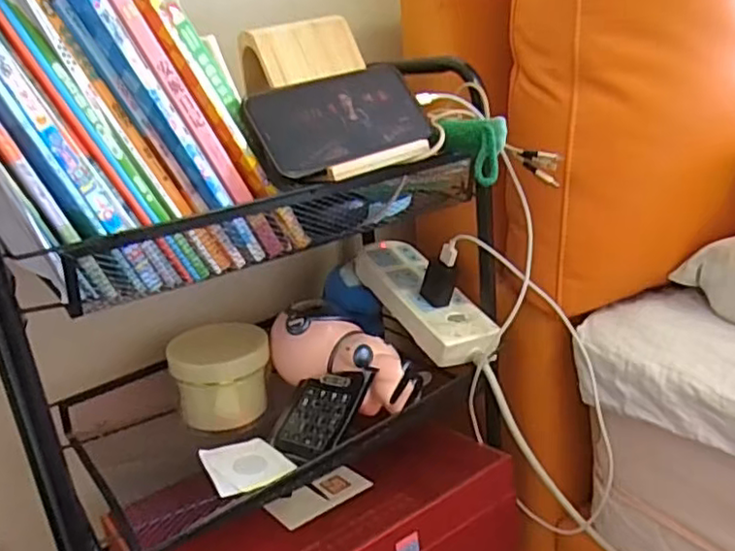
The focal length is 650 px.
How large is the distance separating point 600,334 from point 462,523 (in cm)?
22.7

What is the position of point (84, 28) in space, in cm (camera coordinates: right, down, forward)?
(-17.3, -15.1, 39.4)

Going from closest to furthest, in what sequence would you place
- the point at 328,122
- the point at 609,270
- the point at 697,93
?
the point at 328,122 < the point at 697,93 < the point at 609,270

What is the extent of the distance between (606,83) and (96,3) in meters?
0.419

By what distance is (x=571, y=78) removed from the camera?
583 mm

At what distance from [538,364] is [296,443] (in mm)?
274

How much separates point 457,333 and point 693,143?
0.900 feet

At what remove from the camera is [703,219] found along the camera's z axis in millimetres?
619

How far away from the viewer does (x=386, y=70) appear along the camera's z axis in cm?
55.6

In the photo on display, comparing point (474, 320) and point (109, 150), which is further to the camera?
point (474, 320)

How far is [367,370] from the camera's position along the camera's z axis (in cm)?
60.4

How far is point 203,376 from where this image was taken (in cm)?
62.5

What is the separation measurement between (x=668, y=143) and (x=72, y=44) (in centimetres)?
49.1

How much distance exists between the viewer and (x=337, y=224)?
508 millimetres

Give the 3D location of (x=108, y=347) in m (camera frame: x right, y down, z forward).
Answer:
(-0.354, 0.099, 0.881)

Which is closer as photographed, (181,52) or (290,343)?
(181,52)

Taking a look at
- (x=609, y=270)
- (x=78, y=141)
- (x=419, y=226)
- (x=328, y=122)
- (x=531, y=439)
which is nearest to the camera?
(x=78, y=141)

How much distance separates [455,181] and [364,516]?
32.8cm

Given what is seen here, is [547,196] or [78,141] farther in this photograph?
[547,196]

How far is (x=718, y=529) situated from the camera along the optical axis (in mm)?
582

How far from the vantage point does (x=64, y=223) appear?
39.3 cm

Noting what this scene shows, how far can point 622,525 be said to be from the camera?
0.660 metres

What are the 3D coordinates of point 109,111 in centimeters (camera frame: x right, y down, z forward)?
(-16.5, -10.5, 41.1)
